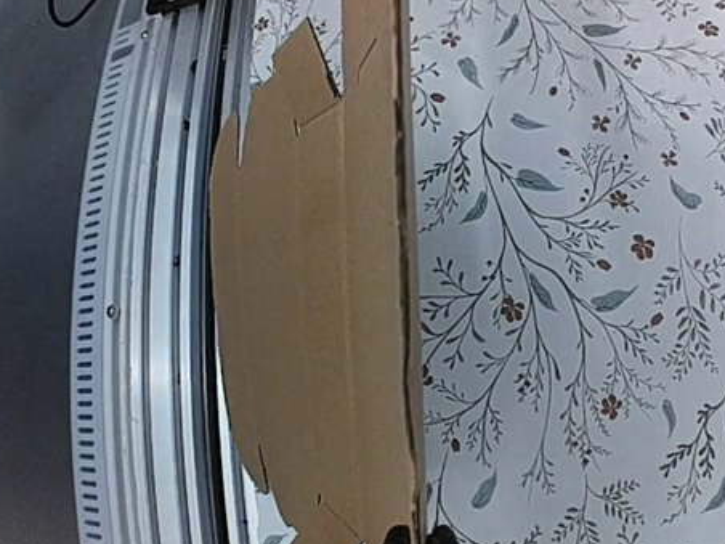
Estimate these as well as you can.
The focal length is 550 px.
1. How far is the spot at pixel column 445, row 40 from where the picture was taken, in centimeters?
approximately 39.6 cm
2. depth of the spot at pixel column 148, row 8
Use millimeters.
approximately 487 mm
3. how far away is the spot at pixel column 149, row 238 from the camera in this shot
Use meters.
approximately 0.427 m
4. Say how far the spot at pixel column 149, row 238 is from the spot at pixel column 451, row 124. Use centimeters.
approximately 25.5 cm
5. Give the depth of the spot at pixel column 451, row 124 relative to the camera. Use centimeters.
approximately 37.8 cm
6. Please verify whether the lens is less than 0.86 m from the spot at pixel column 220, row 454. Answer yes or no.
yes
